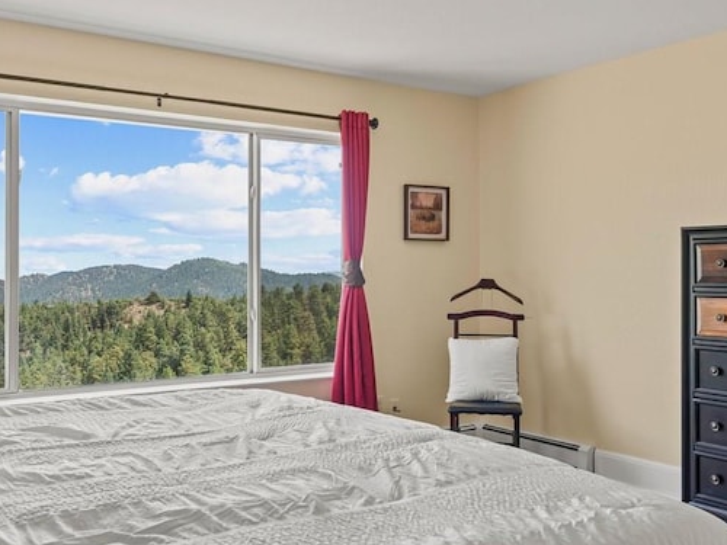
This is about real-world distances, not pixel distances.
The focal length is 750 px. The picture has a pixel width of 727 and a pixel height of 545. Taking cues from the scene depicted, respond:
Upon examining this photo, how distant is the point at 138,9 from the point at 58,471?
2.47 metres

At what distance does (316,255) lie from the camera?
4941 mm

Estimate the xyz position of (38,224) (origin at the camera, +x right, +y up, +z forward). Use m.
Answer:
(-1.75, 0.26, 3.98)

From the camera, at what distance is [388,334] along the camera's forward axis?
201 inches

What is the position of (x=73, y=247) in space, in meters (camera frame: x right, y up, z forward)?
(-1.60, 0.14, 4.09)

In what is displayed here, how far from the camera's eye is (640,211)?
14.8 ft

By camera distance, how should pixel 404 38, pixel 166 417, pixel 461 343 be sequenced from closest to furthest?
pixel 166 417
pixel 404 38
pixel 461 343

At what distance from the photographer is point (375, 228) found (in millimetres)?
5050

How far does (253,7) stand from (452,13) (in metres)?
0.98

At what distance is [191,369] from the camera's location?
14.6 feet

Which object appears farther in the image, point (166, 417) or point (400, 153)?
point (400, 153)

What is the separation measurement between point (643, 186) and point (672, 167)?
0.21 metres

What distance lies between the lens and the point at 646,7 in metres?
3.65

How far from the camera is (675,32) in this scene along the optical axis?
406 cm

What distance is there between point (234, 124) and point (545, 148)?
2088 mm

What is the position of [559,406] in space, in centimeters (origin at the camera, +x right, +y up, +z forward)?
(129, -89, 504)

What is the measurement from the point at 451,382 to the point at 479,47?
208 cm

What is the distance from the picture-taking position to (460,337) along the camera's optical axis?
5.13m

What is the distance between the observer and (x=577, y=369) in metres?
4.91

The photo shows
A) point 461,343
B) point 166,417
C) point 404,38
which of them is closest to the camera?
point 166,417

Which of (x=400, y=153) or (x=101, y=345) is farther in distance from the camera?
(x=400, y=153)

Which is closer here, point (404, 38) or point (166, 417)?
point (166, 417)

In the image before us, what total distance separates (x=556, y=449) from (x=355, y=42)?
285 cm
